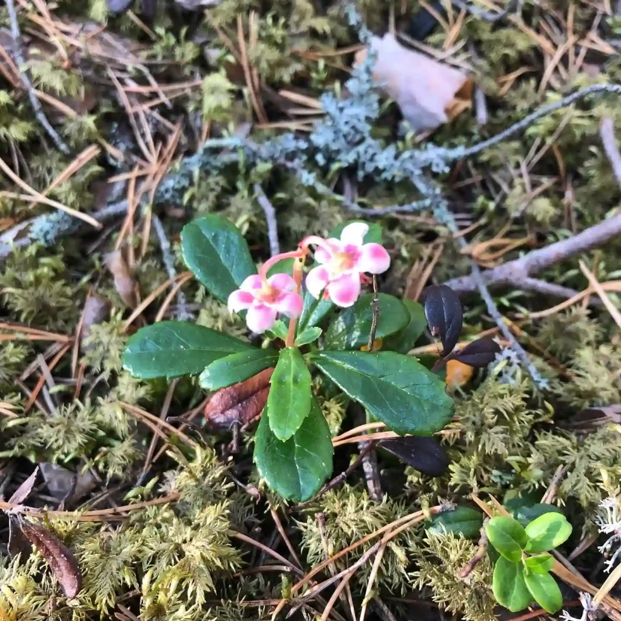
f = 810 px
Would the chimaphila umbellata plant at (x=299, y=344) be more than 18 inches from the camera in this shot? no
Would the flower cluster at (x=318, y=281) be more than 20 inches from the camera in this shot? no
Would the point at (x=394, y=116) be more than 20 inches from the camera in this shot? no
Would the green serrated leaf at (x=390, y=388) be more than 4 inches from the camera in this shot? yes
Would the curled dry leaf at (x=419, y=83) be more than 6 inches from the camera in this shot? yes
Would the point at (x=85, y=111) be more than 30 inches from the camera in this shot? no
